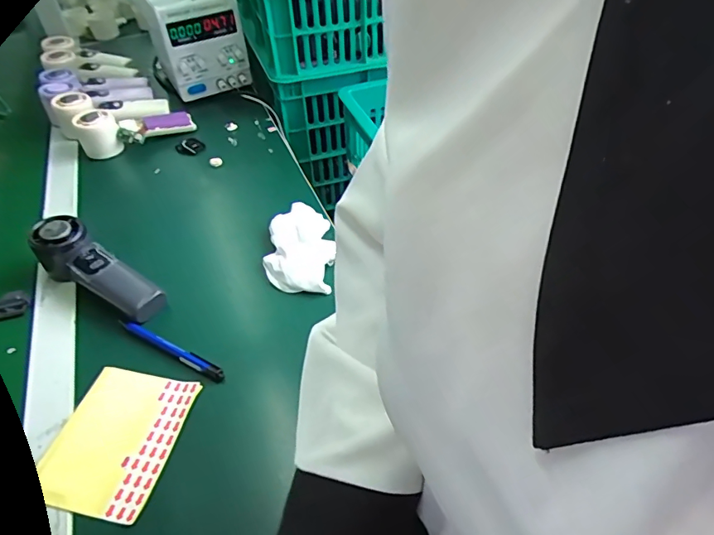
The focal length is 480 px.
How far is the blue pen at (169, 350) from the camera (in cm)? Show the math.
Edges: (123, 322), (224, 379)
Actual span parallel to the image plane ≈ 11.2 cm
Span in pixels = √((224 − 123)² + (379 − 322)²) = 116 px
Depth = focal length × actual span / span in pixels = 480 × 11.2 / 116 = 46.3 cm
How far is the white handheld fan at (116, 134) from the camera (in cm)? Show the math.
Edges: (80, 147), (188, 113)
Actual span parallel to the image plane ≈ 17.0 cm
Span in pixels = √((188 − 80)² + (147 − 113)²) = 113 px
Depth = focal length × actual span / span in pixels = 480 × 17.0 / 113 = 72.2 cm
